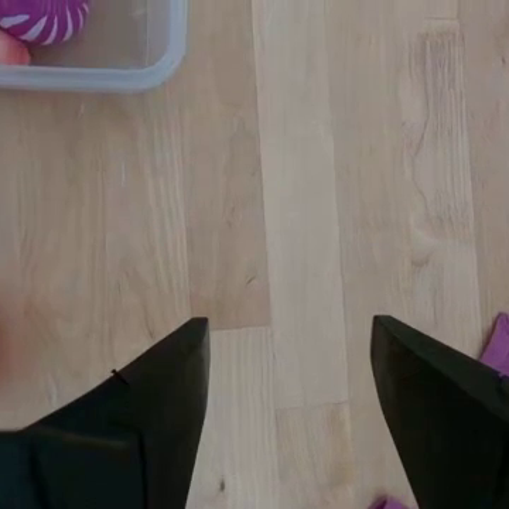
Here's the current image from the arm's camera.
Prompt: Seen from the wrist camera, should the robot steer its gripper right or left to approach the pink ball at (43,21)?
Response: Left.

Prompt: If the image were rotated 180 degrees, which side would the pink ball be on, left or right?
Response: Right.

